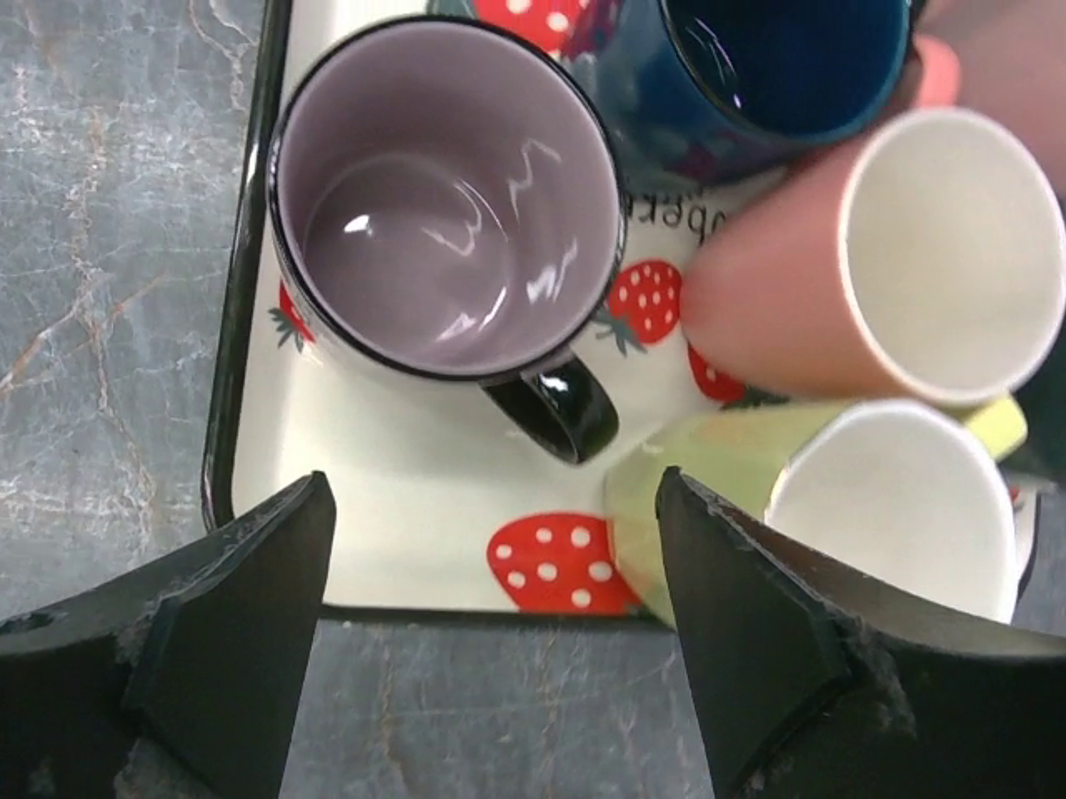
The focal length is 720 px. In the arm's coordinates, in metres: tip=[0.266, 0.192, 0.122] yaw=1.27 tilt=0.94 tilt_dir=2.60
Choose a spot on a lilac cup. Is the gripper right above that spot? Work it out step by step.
Lilac cup: pixel (447, 182)
Spot straight below the gripper: (395, 451)
Error right in the picture ~ 0.012 m
Error up in the picture ~ 0.090 m
Picture right, in the arm's axes = (cos(yaw), sin(yaw)) = (cos(1.27), sin(1.27)) = (0.296, 0.955)
Picture up, in the arm's axes = (-sin(yaw), cos(yaw)) = (-0.955, 0.296)
Move = error right * picture right + error up * picture up = 0.012 * (0.296, 0.955) + 0.090 * (-0.955, 0.296) = (-0.082, 0.038) m
Target = tip + move = (0.266, 0.192) + (-0.082, 0.038) = (0.184, 0.230) m
Distance to move = sqrt((-0.082)**2 + 0.038**2) = 0.090 m
Lined up (within 0.02 m)? 0.090 >= 0.02, so no
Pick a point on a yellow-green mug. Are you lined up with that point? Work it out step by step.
Yellow-green mug: pixel (863, 475)
Spot straight below the gripper: (395, 451)
Error right in the picture ~ 0.113 m
Error up in the picture ~ -0.003 m
Picture right, in the arm's axes = (cos(yaw), sin(yaw)) = (cos(1.27), sin(1.27)) = (0.296, 0.955)
Picture up, in the arm's axes = (-sin(yaw), cos(yaw)) = (-0.955, 0.296)
Move = error right * picture right + error up * picture up = 0.113 * (0.296, 0.955) + (-0.003) * (-0.955, 0.296) = (0.036, 0.107) m
Target = tip + move = (0.266, 0.192) + (0.036, 0.107) = (0.302, 0.299) m
Distance to move = sqrt(0.036**2 + 0.107**2) = 0.113 m
Lined up (within 0.02 m)? 0.113 >= 0.02, so no
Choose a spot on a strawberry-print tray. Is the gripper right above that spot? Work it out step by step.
Strawberry-print tray: pixel (470, 525)
Spot straight below the gripper: (395, 451)
Error right in the picture ~ 0.027 m
Error up in the picture ~ -0.027 m
Picture right, in the arm's axes = (cos(yaw), sin(yaw)) = (cos(1.27), sin(1.27)) = (0.296, 0.955)
Picture up, in the arm's axes = (-sin(yaw), cos(yaw)) = (-0.955, 0.296)
Move = error right * picture right + error up * picture up = 0.027 * (0.296, 0.955) + (-0.027) * (-0.955, 0.296) = (0.034, 0.018) m
Target = tip + move = (0.266, 0.192) + (0.034, 0.018) = (0.300, 0.210) m
Distance to move = sqrt(0.034**2 + 0.018**2) = 0.038 m
Lined up (within 0.02 m)? 0.038 >= 0.02, so no
